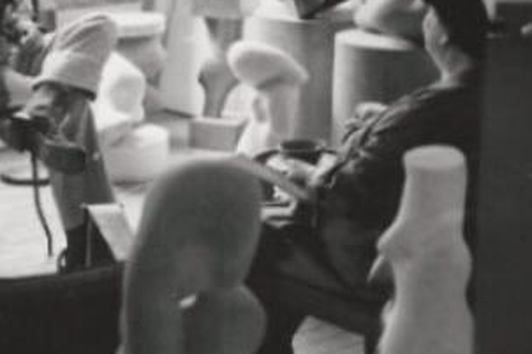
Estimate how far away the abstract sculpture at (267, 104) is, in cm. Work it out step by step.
Edge pixels: (245, 39), (255, 156)
Actual span ≈ 36.0 cm
Apparent span = √((255 − 245)² + (156 − 39)²) = 117 px
Focal length ≈ 1560 px
Distance from the camera = focal length × actual span ÷ apparent span = 1560 × 36.0 ÷ 117 = 480.0 cm
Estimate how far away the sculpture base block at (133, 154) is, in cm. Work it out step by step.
Edge pixels: (103, 154), (170, 154)
Actual span ≈ 24.8 cm
Apparent span = 170 − 103 = 67 px
Distance from the camera = focal length × actual span ÷ apparent span = 1560 × 24.8 ÷ 67 = 577.4 cm
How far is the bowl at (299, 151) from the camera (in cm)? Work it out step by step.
Edge pixels: (280, 144), (322, 154)
Actual span ≈ 9.9 cm
Apparent span = √((322 − 280)² + (154 − 144)²) = 43 px
Distance from the camera = focal length × actual span ÷ apparent span = 1560 × 9.9 ÷ 43 = 359.2 cm
